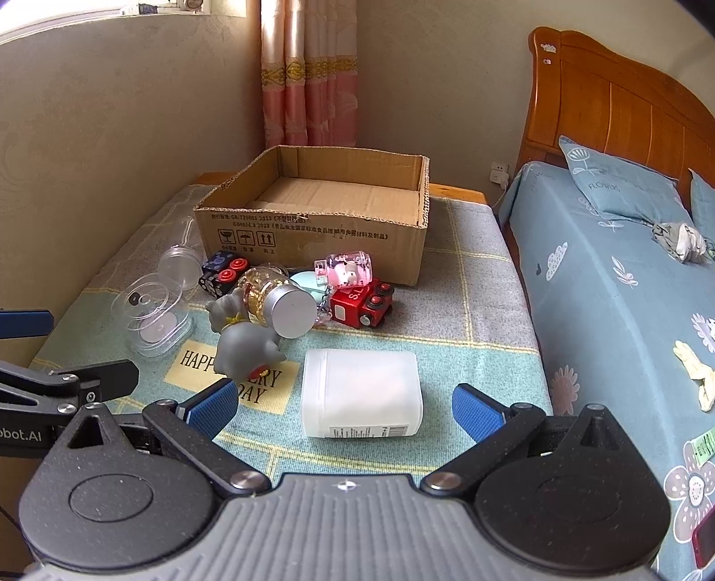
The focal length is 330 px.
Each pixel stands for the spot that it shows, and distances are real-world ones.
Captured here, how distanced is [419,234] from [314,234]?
0.329 ft

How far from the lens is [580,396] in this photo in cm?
57.3

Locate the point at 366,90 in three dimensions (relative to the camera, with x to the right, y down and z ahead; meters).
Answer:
(0.068, -0.861, 1.129)

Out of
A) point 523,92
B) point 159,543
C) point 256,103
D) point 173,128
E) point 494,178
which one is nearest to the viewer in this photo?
point 159,543

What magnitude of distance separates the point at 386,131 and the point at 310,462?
1.352m

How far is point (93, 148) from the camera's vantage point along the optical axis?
1.032 feet

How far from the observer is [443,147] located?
4.178 feet

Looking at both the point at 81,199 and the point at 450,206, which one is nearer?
the point at 81,199

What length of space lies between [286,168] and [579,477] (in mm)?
548

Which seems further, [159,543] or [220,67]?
[220,67]

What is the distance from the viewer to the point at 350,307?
29.2 cm

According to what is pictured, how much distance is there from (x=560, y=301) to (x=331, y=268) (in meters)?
0.722

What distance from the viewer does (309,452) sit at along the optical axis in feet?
0.721

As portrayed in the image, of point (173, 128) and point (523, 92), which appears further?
point (523, 92)

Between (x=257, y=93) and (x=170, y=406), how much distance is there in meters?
0.859

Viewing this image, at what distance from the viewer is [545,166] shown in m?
1.019

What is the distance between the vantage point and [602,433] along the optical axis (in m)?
0.067

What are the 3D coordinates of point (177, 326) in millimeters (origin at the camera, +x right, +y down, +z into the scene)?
(-170, 20, 298)

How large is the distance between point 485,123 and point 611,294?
37.88 inches

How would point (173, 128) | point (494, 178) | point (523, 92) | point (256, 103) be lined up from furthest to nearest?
1. point (494, 178)
2. point (523, 92)
3. point (256, 103)
4. point (173, 128)

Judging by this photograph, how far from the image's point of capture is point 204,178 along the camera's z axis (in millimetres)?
564

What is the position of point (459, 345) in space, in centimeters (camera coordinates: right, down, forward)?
(10.1, 3.5, 29.3)

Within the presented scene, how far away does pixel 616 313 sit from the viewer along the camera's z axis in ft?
1.663
